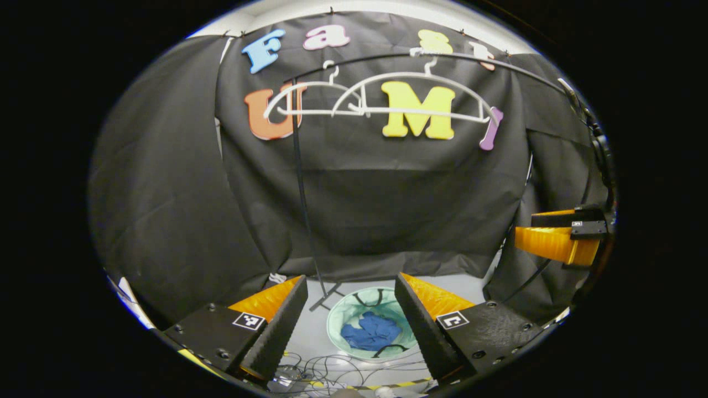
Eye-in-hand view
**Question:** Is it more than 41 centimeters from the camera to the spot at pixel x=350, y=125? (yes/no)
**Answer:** Yes

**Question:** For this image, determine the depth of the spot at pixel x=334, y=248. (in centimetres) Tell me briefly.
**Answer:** The spot at pixel x=334, y=248 sits 98.7 centimeters from the camera.

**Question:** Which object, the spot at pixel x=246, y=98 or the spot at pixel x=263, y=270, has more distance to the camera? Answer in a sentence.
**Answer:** Comparing the spot at pixel x=246, y=98 with the spot at pixel x=263, y=270, the object at greater depth is the spot at pixel x=263, y=270.

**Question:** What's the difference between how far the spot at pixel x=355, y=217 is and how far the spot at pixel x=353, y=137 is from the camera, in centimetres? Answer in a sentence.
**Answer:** The front-to-back separation from the spot at pixel x=353, y=137 back to the spot at pixel x=355, y=217 is 18.7 centimeters.

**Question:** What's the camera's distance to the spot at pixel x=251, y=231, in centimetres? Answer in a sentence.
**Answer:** The distance between the lens and the spot at pixel x=251, y=231 is 90.7 centimeters.

